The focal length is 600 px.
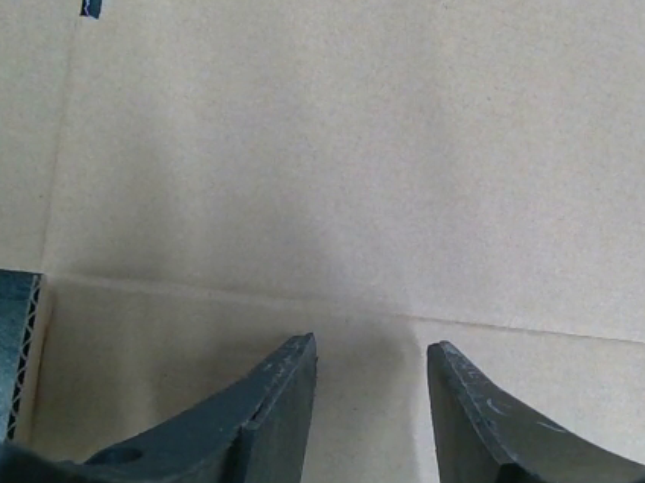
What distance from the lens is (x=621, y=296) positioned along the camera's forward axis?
0.18 m

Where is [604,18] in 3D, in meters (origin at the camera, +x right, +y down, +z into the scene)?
(0.090, -0.071, 0.185)

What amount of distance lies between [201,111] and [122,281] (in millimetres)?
45

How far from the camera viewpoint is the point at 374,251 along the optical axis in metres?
0.16

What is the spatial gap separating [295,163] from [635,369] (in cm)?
12.3

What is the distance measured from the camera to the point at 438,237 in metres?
0.16

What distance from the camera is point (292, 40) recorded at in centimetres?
15.7

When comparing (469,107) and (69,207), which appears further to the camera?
(469,107)

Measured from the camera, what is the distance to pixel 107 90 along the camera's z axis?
143 mm

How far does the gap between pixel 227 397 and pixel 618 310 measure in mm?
132

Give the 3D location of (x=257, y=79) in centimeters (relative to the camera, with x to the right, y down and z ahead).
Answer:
(-1.6, -4.1, 15.4)

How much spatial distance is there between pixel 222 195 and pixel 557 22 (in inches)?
4.56

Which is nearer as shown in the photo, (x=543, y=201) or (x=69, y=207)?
(x=69, y=207)

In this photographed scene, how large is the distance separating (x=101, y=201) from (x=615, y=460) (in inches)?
4.65

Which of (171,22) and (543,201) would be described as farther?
(543,201)

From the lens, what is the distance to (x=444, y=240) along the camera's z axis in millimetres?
164

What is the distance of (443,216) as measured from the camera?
0.16m

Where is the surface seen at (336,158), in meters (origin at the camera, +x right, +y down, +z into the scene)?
(0.004, -0.022, 0.157)

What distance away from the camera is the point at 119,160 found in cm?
14.3

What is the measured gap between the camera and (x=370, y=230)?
0.16m

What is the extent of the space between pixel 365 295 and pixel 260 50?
68 millimetres
